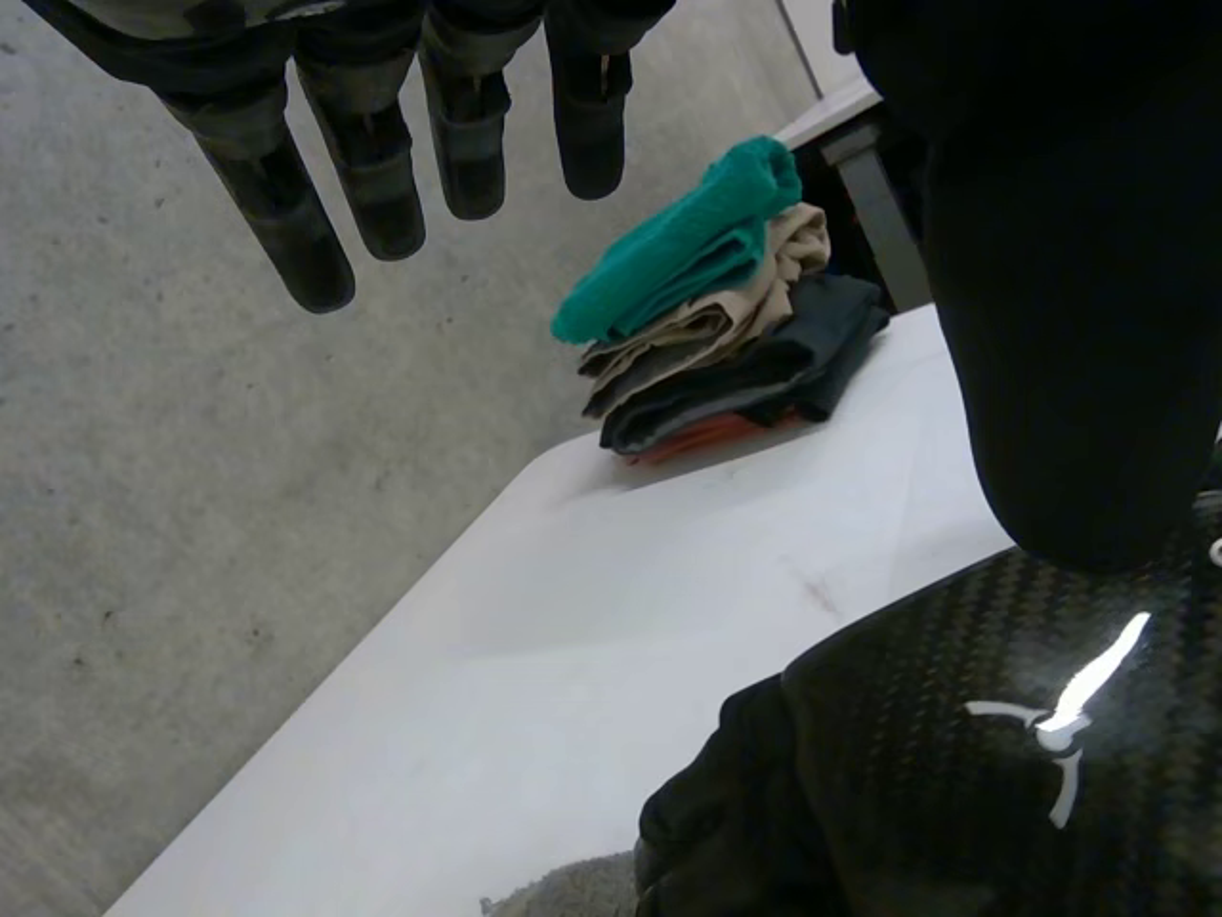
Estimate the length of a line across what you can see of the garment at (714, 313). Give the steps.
Actual size ≈ 26.0 cm
Edges: (589, 402), (826, 235)
Size in pixels = √((826 − 589)² + (402 − 235)²) = 290 px
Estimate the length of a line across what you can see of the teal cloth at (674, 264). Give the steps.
Actual size ≈ 22.0 cm
Edges: (579, 342), (795, 168)
Size in pixels = √((795 − 579)² + (342 − 168)²) = 277 px
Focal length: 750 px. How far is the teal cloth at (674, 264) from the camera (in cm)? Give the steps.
Depth = focal length × actual size / size in pixels = 750 × 22.0 / 277 = 59.6 cm
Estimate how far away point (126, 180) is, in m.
0.679
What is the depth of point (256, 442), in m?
0.715
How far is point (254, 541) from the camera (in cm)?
69.0
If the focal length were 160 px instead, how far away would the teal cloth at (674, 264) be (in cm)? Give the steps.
Depth = focal length × actual size / size in pixels = 160 × 22.0 / 277 = 12.7 cm
